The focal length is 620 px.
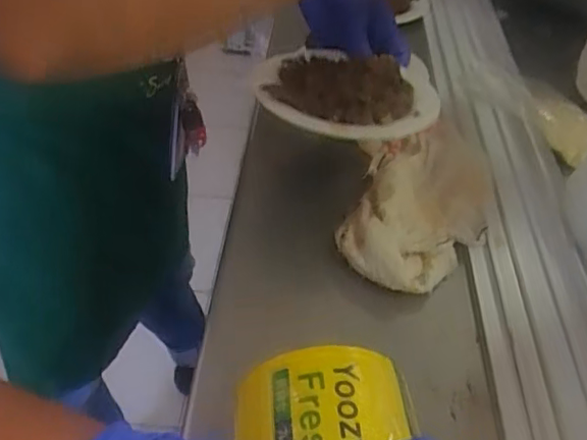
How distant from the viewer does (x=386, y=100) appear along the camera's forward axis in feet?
1.580

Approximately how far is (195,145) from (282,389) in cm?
44.9

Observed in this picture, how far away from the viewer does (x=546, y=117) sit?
0.569 m

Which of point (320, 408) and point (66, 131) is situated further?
point (66, 131)

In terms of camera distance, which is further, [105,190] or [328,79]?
[105,190]

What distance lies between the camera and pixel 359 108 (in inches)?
18.45

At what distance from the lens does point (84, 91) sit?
20.84 inches

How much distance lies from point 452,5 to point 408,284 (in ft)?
1.857

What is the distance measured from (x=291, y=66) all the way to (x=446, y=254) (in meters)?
0.208

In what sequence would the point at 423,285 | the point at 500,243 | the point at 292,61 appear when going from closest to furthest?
the point at 423,285 < the point at 500,243 < the point at 292,61

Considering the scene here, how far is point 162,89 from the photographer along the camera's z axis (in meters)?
0.619

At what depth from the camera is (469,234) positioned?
488 millimetres

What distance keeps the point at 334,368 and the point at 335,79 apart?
0.279 meters

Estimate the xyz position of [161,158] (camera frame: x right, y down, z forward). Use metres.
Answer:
(-0.135, -0.063, 0.633)

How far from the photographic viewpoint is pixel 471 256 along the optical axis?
0.472 meters

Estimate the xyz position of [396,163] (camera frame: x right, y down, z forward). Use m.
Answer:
(0.090, -0.049, 0.535)

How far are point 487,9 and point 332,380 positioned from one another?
70.7 cm

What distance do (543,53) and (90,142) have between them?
1.717ft

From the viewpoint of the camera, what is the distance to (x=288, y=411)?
27.5 cm

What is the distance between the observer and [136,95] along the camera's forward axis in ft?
1.847

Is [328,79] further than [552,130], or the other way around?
[552,130]

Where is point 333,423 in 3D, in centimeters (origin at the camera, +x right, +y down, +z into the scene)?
(1.7, 8.8, 26.6)

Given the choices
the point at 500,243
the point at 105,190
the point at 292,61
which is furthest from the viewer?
the point at 105,190
